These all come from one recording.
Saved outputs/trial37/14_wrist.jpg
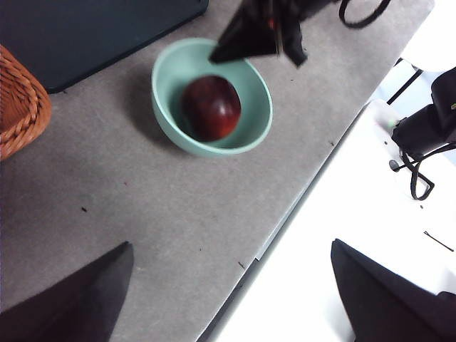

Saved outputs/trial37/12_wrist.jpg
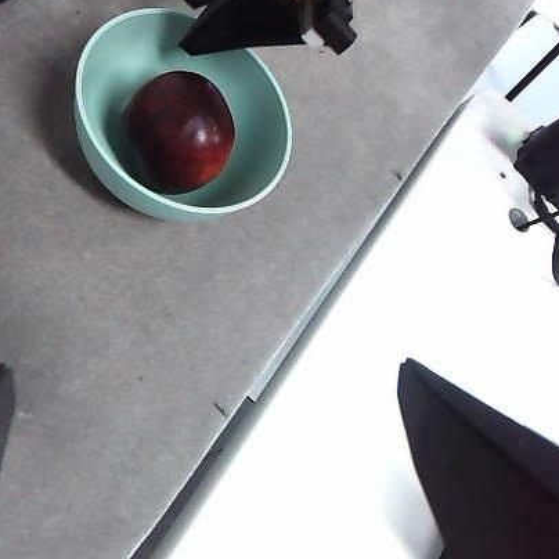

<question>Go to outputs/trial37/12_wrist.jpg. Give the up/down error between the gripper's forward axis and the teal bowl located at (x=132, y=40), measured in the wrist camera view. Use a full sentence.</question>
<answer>The up/down offset of the teal bowl located at (x=132, y=40) from the tool axis, in the gripper's own frame, is 4.6 cm up.</answer>
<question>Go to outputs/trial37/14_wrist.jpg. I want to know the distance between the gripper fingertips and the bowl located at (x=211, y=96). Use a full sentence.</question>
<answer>Measured from the fingertips, the bowl located at (x=211, y=96) is 22.1 cm away.</answer>
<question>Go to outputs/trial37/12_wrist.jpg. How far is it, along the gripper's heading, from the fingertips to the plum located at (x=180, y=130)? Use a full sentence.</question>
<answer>In the gripper's forward direction, the gap from the tips to the plum located at (x=180, y=130) measures 20.8 cm.</answer>
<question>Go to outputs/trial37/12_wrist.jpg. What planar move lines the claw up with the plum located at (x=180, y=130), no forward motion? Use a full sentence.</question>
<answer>For the TCP to aim directly at the plum located at (x=180, y=130), the required in-plane correction is 1.5 cm left and 0.6 cm up.</answer>
